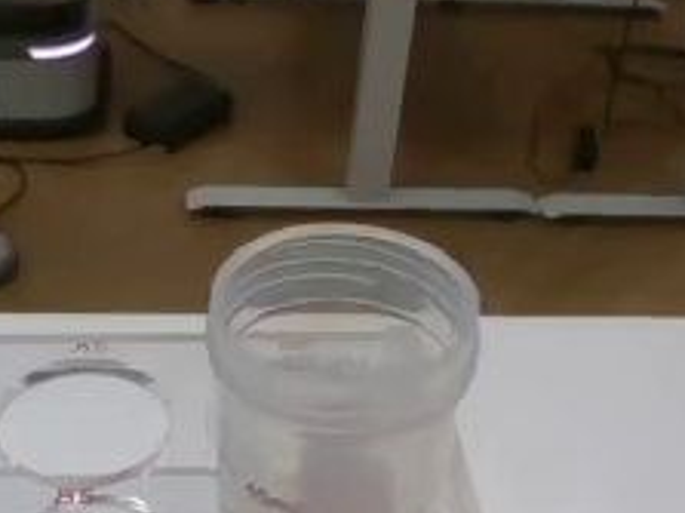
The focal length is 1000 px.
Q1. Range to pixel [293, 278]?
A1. about 0.11 m

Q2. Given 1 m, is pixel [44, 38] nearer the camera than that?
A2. no

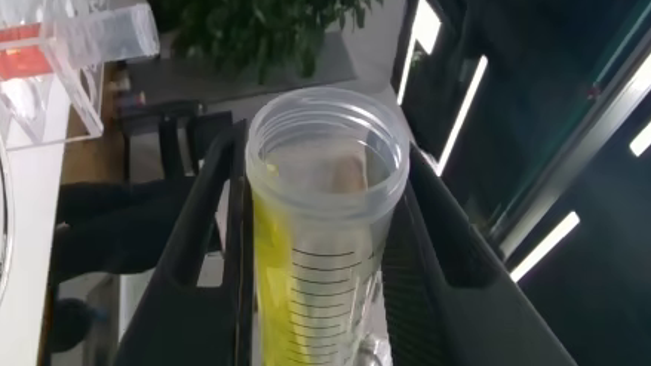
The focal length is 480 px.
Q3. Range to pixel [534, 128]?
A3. about 4.58 m

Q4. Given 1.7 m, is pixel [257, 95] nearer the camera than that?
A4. no

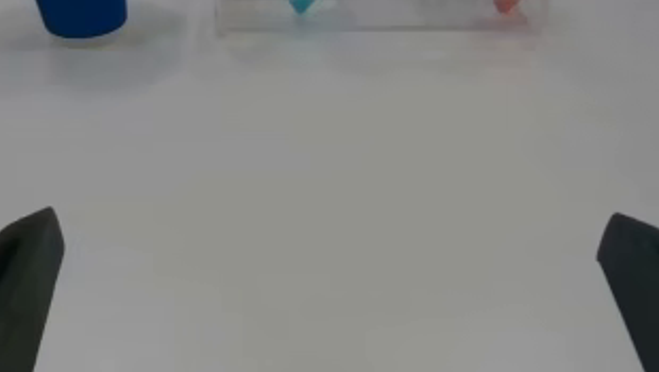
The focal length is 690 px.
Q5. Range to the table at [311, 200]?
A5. about 0.36 m

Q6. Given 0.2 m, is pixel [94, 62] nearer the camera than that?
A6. no

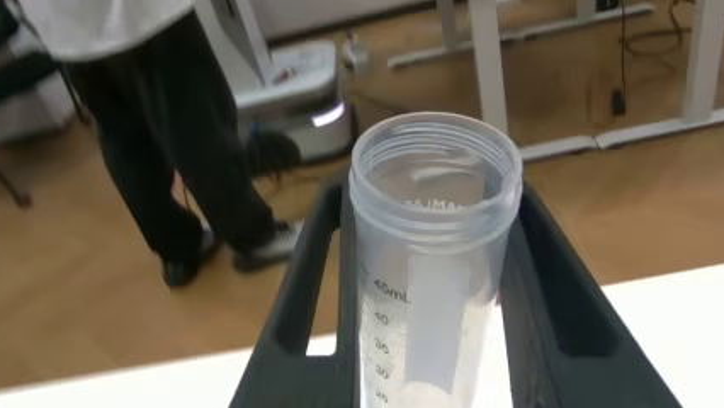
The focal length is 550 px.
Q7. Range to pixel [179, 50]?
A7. about 1.16 m

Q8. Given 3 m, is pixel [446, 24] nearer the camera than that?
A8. yes

